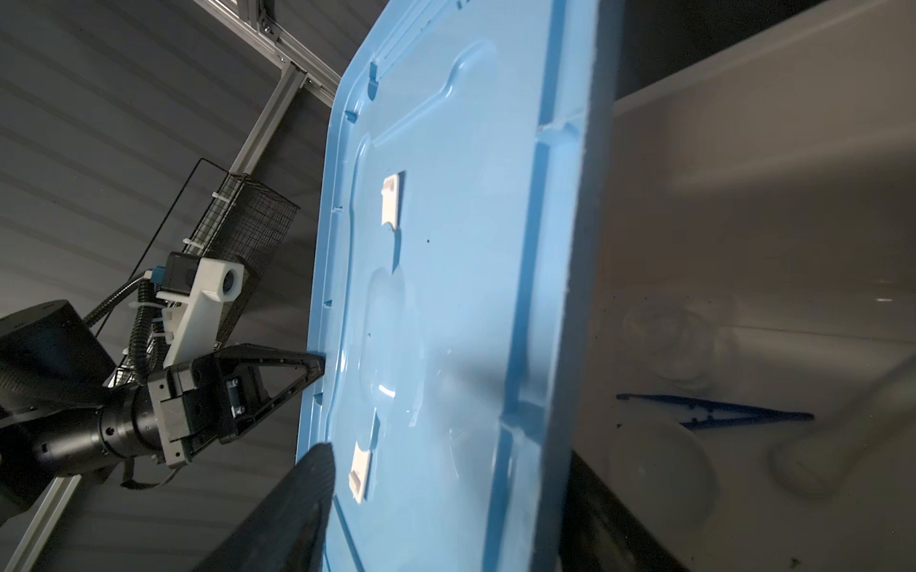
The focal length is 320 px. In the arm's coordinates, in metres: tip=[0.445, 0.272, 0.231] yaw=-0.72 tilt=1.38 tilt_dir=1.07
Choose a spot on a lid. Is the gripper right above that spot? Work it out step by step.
Lid: at (447, 249)
Where the gripper would land: (473, 473)
Error right in the image ≈ 0.022 m, after correcting for the viewing angle (in raw pixels, the point is left of the landing spot)
Error up in the image ≈ 0.062 m
Image right, in the arm's axes = (cos(yaw), sin(yaw)) = (cos(-0.72), sin(-0.72)) = (0.752, -0.659)
Image up, in the arm's axes = (-sin(yaw), cos(yaw)) = (0.659, 0.752)
Move = error right * image right + error up * image up = 0.022 * (0.752, -0.659) + 0.062 * (0.659, 0.752) = (0.057, 0.032) m
Target = tip + move = (0.445, 0.272) + (0.057, 0.032) = (0.502, 0.304) m
Distance to move = sqrt(0.057^2 + 0.032^2) = 0.065 m
Lined up (within 0.02 m)? 0.065 >= 0.02, so no
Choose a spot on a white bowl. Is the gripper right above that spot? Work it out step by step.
White bowl: at (659, 470)
Where the gripper would land: (473, 473)
Error right in the image ≈ -0.005 m, after correcting for the viewing angle (in raw pixels, the point is right of the landing spot)
Error up in the image ≈ 0.041 m
Image right, in the arm's axes = (cos(yaw), sin(yaw)) = (cos(-0.72), sin(-0.72)) = (0.752, -0.659)
Image up, in the arm's axes = (-sin(yaw), cos(yaw)) = (0.659, 0.752)
Move = error right * image right + error up * image up = -0.005 * (0.752, -0.659) + 0.041 * (0.659, 0.752) = (0.023, 0.034) m
Target = tip + move = (0.445, 0.272) + (0.023, 0.034) = (0.468, 0.306) m
Distance to move = sqrt(0.023^2 + 0.034^2) = 0.041 m
Lined up (within 0.02 m)? 0.041 >= 0.02, so no
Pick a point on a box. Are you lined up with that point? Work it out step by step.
Box: at (743, 125)
Where the gripper would land: (473, 473)
Error right in the image ≈ 0.122 m
Error up in the image ≈ 0.095 m
Image right, in the arm's axes = (cos(yaw), sin(yaw)) = (cos(-0.72), sin(-0.72)) = (0.752, -0.659)
Image up, in the arm's axes = (-sin(yaw), cos(yaw)) = (0.659, 0.752)
Move = error right * image right + error up * image up = 0.122 * (0.752, -0.659) + 0.095 * (0.659, 0.752) = (0.154, -0.009) m
Target = tip + move = (0.445, 0.272) + (0.154, -0.009) = (0.599, 0.263) m
Distance to move = sqrt(0.154^2 + (-0.009)^2) = 0.154 m
Lined up (within 0.02 m)? 0.154 >= 0.02, so no
